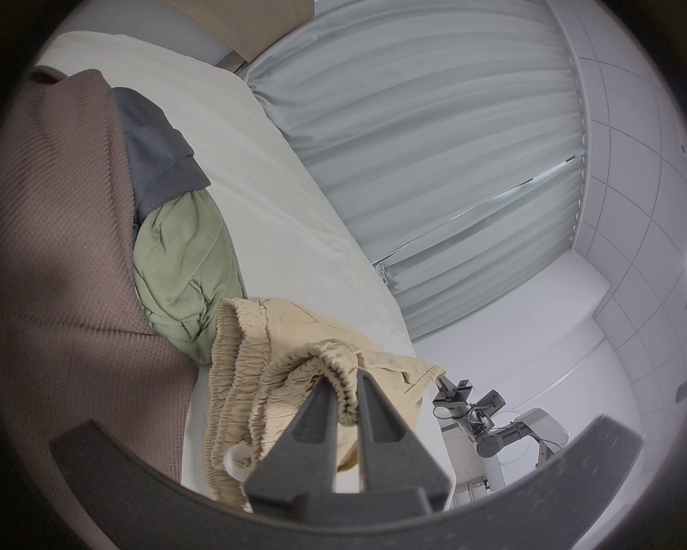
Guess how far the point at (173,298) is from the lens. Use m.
0.091 meters
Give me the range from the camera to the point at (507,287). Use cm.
169.7 centimeters
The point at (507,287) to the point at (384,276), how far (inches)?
61.9 inches
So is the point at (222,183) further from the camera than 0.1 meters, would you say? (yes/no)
yes
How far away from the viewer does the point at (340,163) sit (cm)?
91.8 centimeters
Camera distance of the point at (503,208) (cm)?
111.6 centimeters
